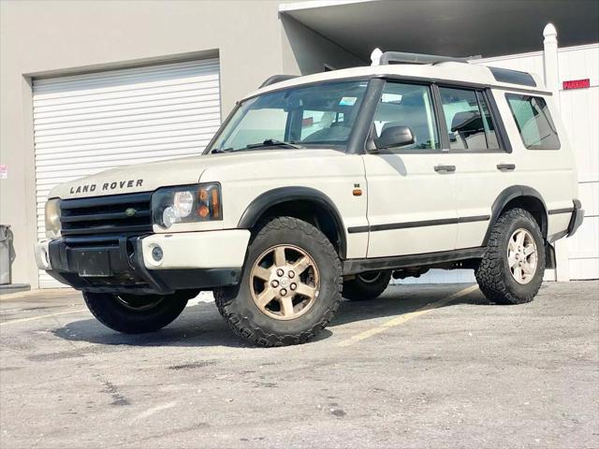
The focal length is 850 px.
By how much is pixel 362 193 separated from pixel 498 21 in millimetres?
9602

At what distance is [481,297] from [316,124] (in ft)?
9.96

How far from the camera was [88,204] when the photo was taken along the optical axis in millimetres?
5809

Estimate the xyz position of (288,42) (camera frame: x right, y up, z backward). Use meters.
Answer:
(-0.16, 2.75, -12.75)

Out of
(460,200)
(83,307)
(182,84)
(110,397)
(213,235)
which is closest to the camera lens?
(110,397)

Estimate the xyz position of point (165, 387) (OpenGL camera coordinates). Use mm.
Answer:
(-728, -885, -4582)

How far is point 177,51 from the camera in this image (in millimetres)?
13211

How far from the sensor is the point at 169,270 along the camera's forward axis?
17.4ft

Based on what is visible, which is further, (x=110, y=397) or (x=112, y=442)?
(x=110, y=397)

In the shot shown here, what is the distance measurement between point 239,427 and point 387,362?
145 centimetres

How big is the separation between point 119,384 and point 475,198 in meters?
3.56

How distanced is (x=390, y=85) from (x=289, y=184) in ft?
4.93

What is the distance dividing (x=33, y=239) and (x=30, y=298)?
236 cm

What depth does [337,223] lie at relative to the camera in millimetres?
5898

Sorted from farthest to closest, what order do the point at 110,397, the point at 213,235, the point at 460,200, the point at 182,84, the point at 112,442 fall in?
the point at 182,84, the point at 460,200, the point at 213,235, the point at 110,397, the point at 112,442

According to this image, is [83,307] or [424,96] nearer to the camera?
[424,96]

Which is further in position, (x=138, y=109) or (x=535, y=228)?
(x=138, y=109)

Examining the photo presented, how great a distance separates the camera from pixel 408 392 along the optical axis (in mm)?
4301

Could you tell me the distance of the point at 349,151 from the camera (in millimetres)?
6074

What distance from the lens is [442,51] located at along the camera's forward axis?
17.3 meters

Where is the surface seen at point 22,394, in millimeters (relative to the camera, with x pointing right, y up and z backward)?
(-1532, -941, -4684)

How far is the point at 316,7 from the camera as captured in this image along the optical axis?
487 inches

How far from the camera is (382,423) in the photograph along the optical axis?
3801 mm
